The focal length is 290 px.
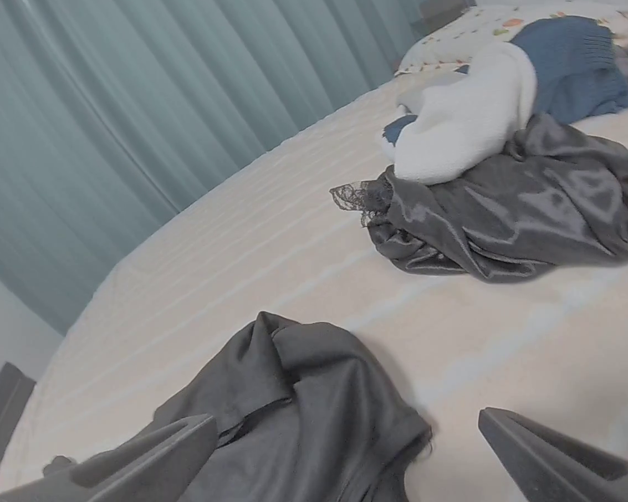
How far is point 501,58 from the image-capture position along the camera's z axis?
0.670ft

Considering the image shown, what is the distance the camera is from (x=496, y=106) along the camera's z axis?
0.630 feet

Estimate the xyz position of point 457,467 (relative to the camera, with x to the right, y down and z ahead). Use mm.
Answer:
(69, 106, 107)

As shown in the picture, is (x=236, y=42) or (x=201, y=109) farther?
(x=201, y=109)

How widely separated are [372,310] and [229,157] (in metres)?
1.422

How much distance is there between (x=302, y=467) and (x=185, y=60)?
1.581m

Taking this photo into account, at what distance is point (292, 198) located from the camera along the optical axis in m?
0.512

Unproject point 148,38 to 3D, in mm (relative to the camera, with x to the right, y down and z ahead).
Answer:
(-796, -1009, 1093)

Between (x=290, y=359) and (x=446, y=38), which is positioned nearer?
(x=290, y=359)

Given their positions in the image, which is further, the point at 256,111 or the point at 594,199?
the point at 256,111

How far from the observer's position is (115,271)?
1202 millimetres

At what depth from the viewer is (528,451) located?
53 millimetres

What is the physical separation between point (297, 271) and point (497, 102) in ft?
0.828

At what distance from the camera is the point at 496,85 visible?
196mm

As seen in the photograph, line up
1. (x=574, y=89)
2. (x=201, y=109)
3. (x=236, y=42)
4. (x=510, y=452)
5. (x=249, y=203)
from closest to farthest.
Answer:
(x=510, y=452) → (x=574, y=89) → (x=249, y=203) → (x=236, y=42) → (x=201, y=109)

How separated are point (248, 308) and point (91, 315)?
2.876ft

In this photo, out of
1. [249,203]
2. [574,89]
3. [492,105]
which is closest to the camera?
[492,105]

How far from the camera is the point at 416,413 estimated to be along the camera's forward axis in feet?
0.440

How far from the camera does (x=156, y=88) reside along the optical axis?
122.3 cm

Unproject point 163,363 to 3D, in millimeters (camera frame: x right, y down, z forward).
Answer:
(-196, 140, 331)

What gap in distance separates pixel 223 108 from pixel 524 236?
1470 millimetres

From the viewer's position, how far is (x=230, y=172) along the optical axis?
1.488m

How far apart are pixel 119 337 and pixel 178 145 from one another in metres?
1.168
